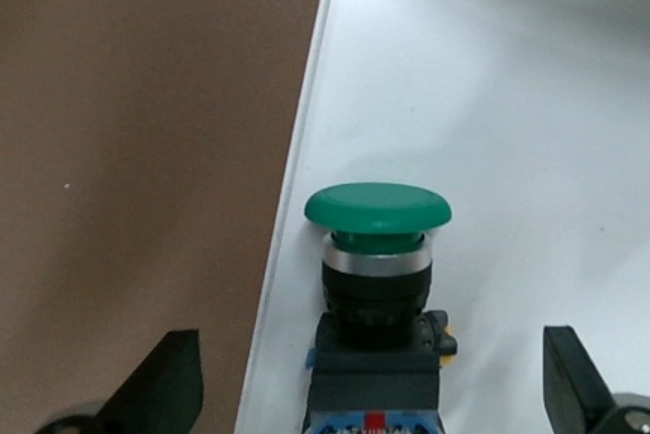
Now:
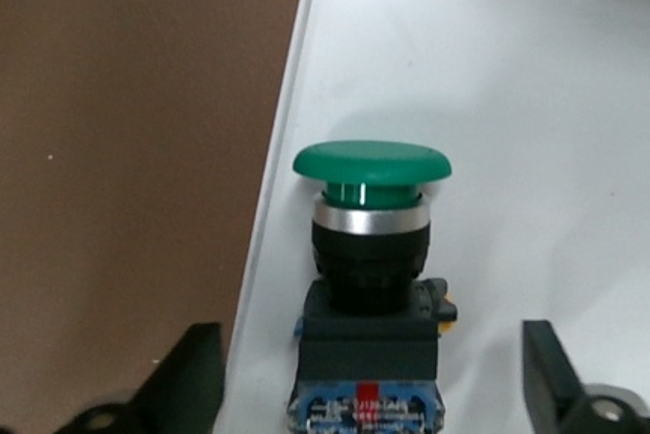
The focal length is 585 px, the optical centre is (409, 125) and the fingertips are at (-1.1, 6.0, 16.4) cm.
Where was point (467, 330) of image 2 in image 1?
[465, 360]
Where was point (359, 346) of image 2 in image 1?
[366, 378]
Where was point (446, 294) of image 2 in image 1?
[446, 327]
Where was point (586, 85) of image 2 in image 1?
[576, 128]
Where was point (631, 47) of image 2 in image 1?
[618, 93]
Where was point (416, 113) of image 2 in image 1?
[418, 155]
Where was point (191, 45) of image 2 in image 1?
[202, 78]
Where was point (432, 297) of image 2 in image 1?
[434, 330]
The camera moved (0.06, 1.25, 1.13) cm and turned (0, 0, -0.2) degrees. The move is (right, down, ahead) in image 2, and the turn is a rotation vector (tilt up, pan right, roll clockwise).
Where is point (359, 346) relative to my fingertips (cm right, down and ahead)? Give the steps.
In image 1: (366, 378)
Lens distortion: small
With the camera's turn undone = (366, 378) rotated by (0, 0, 0.2) degrees = (365, 378)
Shift in y = 378 - 346 = 32 px
Pixels from centre = 378 - 125 = 253 px
Depth = (focal length × move down - pixels from centre × move ahead) / shift = (585 × 1.25 - 253 × 1.13) / 32 = (731.25 - 285.89) / 32 = 445.36 / 32 = 13.9 cm
Right of the camera = (x - centre x) × depth / focal length = (359 - 409) × 13.9 / 585 = -1.2 cm
Down from the camera = (y - centre y) × depth / focal length = (346 - 125) × 13.9 / 585 = 5.3 cm
Offset = (right, down, depth) - fingertips = (-1.2, 5.3, 13.9) - (-1.1, 6.0, 16.4) = (-0.1, -0.7, -2.5) cm
Between the fingers? yes
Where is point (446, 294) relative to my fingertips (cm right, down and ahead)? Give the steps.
In image 1: (446, 327)
Lens distortion: small
With the camera's turn undone = (446, 327) rotated by (0, 0, 0.2) degrees = (445, 327)
Shift in y = 327 - 294 = 33 px
Pixels from centre = 327 - 125 = 202 px
Depth = (focal length × move down - pixels from centre × move ahead) / shift = (585 × 1.25 - 202 × 1.13) / 33 = (731.25 - 228.26) / 33 = 502.99 / 33 = 15.2 cm
Right of the camera = (x - centre x) × depth / focal length = (446 - 409) × 15.2 / 585 = 1.0 cm
Down from the camera = (y - centre y) × depth / focal length = (294 - 125) × 15.2 / 585 = 4.4 cm
Offset = (right, down, depth) - fingertips = (1.0, 4.4, 15.2) - (-1.1, 6.0, 16.4) = (2.1, -1.6, -1.2) cm
Between the fingers? maybe
